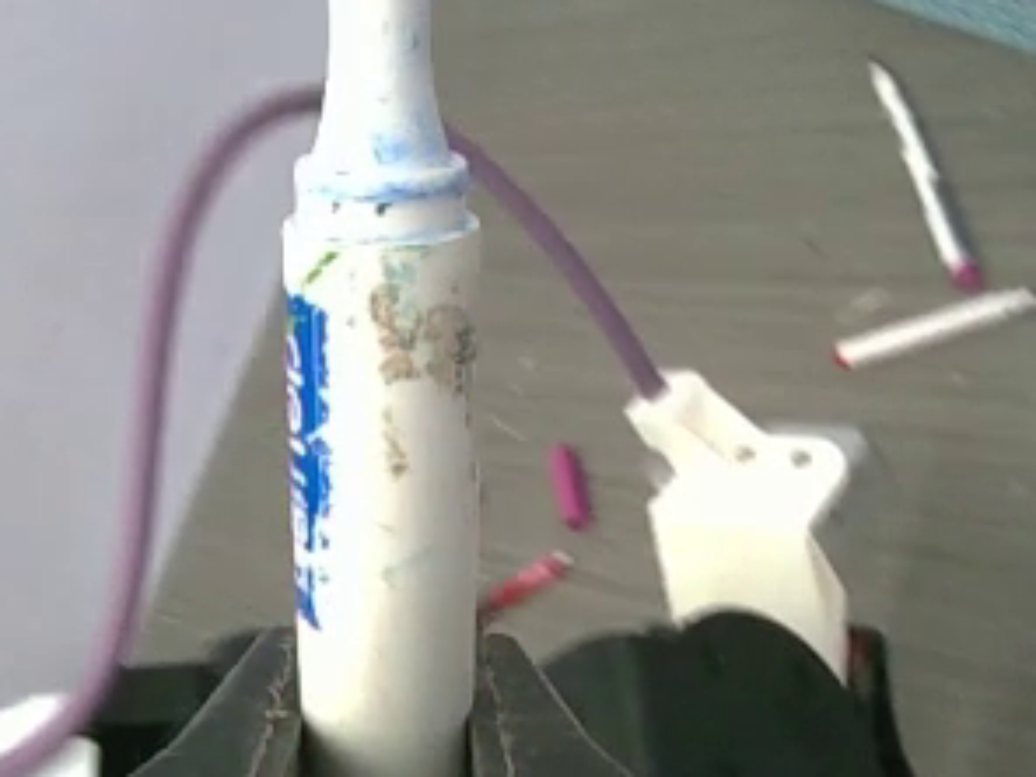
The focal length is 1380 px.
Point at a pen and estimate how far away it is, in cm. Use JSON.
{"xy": [379, 470], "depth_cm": 10.3}
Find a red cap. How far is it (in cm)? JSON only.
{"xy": [519, 582], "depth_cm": 65.8}
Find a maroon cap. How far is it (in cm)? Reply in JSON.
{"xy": [565, 484], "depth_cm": 65.4}
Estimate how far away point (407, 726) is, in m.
0.11
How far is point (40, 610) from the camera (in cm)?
89.4
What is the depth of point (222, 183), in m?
0.91
